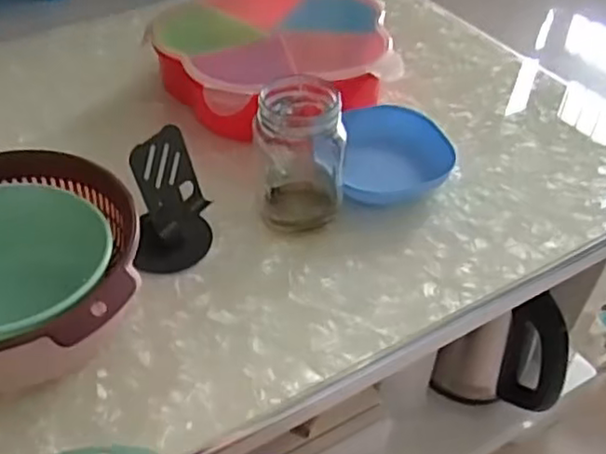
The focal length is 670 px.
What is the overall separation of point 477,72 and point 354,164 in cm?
27.2

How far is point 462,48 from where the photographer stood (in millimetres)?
872

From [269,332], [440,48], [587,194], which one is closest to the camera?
[269,332]

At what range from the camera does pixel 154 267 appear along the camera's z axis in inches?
22.75

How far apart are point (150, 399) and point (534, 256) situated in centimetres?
35.7

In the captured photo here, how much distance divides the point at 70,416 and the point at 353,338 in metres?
0.225

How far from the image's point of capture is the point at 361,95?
0.709 metres

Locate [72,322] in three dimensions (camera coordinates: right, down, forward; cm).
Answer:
(-15.4, 6.3, 43.8)

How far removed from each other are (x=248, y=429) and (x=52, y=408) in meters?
0.147

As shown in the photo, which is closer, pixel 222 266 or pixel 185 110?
pixel 222 266

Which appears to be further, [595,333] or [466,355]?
[595,333]

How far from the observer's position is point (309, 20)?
78.5 centimetres

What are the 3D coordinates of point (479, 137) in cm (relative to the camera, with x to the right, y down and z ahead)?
(19.0, -9.7, 73.0)

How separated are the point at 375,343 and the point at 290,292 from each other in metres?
0.085

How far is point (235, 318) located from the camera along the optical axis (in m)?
0.551

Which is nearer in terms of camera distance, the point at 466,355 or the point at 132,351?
the point at 132,351

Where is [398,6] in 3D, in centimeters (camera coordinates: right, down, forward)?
(13.6, -31.4, 95.7)

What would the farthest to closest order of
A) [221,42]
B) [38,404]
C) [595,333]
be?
[595,333] → [221,42] → [38,404]

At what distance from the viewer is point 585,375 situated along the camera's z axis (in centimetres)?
93.4

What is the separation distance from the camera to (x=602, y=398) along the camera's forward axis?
1.024 m

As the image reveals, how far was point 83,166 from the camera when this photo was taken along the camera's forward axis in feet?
1.741

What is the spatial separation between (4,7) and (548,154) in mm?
1628

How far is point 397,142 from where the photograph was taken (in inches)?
26.80
